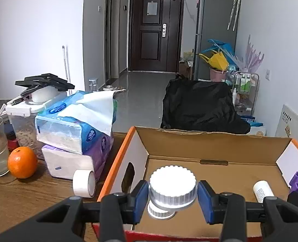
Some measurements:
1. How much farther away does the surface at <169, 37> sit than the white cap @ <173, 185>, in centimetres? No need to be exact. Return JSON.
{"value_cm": 415}
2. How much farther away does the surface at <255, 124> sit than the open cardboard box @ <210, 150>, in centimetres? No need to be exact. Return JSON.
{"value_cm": 119}
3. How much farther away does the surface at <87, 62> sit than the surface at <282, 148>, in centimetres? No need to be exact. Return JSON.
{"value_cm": 230}
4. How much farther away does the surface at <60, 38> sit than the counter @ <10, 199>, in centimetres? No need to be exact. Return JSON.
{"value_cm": 208}
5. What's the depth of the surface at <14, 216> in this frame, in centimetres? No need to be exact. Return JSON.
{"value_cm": 26}
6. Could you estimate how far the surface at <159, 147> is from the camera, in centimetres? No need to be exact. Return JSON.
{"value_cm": 40}
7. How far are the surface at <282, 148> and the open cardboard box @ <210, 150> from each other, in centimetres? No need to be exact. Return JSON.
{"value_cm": 16}
